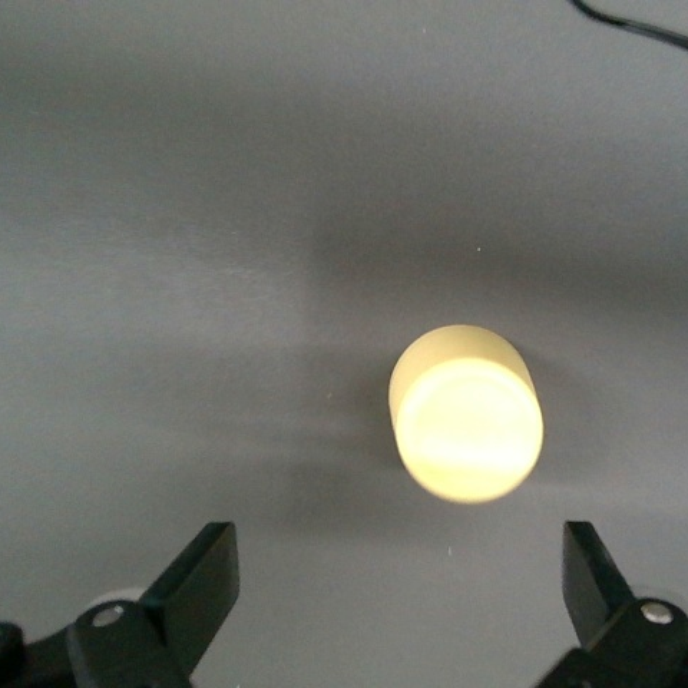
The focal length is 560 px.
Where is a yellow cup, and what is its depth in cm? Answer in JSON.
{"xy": [465, 404], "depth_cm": 21.4}
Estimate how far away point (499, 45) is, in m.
0.286
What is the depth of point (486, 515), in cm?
30.6
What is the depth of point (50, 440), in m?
0.303
